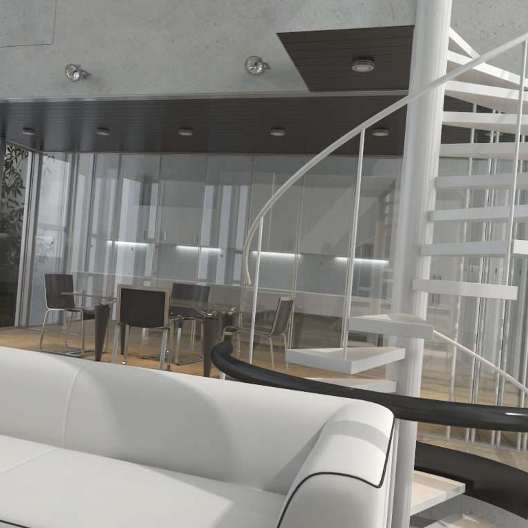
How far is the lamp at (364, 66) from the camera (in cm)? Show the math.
Edges: (351, 65), (374, 65)
Actual size ≈ 15.8 cm
Apparent size = 374 - 351 = 23 px
Focal length ≈ 610 px
Depth = focal length * actual size / apparent size = 610 * 15.8 / 23 = 419.0 cm
